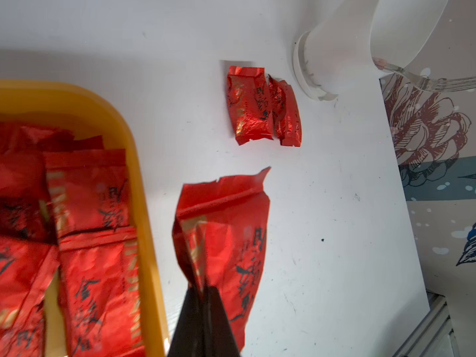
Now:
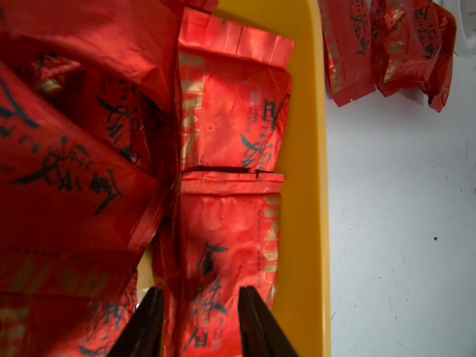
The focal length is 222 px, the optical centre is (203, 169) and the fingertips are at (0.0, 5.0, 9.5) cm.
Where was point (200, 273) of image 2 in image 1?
[79, 300]
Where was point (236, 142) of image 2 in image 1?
[95, 213]
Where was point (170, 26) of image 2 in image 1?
[37, 162]
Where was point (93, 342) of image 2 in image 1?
out of view
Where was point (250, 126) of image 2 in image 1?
[102, 203]
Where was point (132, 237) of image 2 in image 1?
[33, 284]
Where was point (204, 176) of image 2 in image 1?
[75, 238]
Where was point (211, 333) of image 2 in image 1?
[92, 338]
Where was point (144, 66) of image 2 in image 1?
[20, 188]
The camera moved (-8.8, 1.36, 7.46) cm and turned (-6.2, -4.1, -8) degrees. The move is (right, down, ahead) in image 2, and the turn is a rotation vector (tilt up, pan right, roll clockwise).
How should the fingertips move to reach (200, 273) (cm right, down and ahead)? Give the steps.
Same point in image 1: (79, 300)
Lens distortion: small
Corrected for the turn = (79, 300) rotated by (6.2, 4.1, 8) degrees = (91, 250)
Parallax in x = 91 - 200 = -109 px
Pixels from centre = 91 - 203 = -112 px
Depth = (focal length · move right - pixels from centre · move ahead) / parallax = (222 · (-8.8) - (-112) · 7.46) / (-109) = (-1953.6 - (-835.52)) / (-109) = -1118.08 / (-109) = 10.3 cm
Right of the camera ≈ -0.1 cm
Down from the camera ≈ 4.5 cm
From the fingertips = (right, down, depth) - fingertips = (-0.1, 4.5, 10.3) - (0.0, 5.0, 9.5) = (-0.1, -0.5, 0.8) cm
Would closing now pinch that exact spot? maybe
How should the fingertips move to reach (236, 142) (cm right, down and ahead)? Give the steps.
Same point in image 1: (95, 213)
Lens distortion: small
Corrected for the turn = (95, 213) rotated by (6.2, 4.1, 8) degrees = (112, 174)
Parallax in x = 112 - 236 = -124 px
Pixels from centre = 112 - 203 = -91 px
Depth = (focal length · move right - pixels from centre · move ahead) / parallax = (222 · (-8.8) - (-91) · 7.46) / (-124) = (-1953.6 - (-678.86)) / (-124) = -1274.74 / (-124) = 10.3 cm
Right of the camera = (x - centre x) · depth / focal length = (236 - 203) · 10.3 / 222 = 1.5 cm
Down from the camera = (y - centre y) · depth / focal length = (142 - 169) · 10.3 / 222 = -1.3 cm
From the fingertips = (right, down, depth) - fingertips = (1.5, -1.3, 10.3) - (0.0, 5.0, 9.5) = (1.5, -6.3, 0.8) cm
Would closing now pinch that exact spot? no
